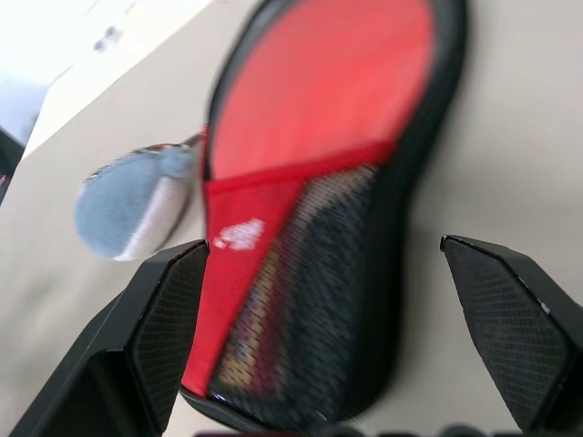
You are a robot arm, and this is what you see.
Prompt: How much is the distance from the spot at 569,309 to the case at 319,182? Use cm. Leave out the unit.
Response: 10.7

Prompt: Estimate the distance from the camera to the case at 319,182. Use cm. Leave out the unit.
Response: 15.9

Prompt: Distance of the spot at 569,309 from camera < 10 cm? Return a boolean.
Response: true

